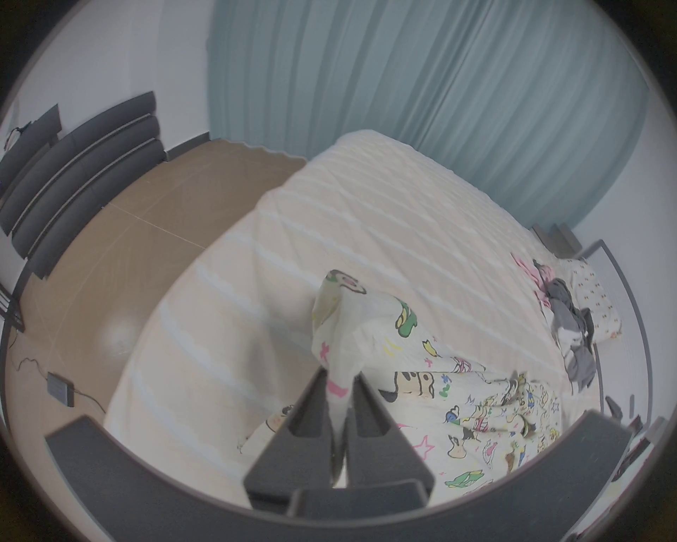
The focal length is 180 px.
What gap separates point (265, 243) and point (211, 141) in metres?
1.814

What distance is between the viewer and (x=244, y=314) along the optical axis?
0.189 metres

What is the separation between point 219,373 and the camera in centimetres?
14.7

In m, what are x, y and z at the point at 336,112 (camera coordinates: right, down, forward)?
(-0.003, -1.058, 0.981)

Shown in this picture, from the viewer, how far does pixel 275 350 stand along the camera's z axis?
0.584 ft

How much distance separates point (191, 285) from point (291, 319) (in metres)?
0.133

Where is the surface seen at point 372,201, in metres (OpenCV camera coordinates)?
(0.080, -0.158, 0.395)

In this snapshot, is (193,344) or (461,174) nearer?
(193,344)

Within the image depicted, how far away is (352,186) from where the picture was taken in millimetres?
411

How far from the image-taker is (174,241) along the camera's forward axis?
0.647m

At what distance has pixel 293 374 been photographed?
0.558ft

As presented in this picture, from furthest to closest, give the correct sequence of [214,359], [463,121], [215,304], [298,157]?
[298,157] > [463,121] > [215,304] > [214,359]

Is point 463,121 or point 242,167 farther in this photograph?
point 242,167

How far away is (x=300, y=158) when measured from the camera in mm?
1322

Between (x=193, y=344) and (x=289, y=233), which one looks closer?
(x=193, y=344)

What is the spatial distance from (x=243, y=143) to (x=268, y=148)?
25.7 centimetres

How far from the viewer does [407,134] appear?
3.159 feet

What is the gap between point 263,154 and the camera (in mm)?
1232

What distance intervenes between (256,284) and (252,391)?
0.398ft

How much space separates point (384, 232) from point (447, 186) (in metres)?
0.554

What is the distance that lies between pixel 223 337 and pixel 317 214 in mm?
244

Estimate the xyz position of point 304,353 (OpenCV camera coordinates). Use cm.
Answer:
(-3.5, 8.9, 18.5)

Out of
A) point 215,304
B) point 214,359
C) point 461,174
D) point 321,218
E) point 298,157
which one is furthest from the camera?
point 298,157
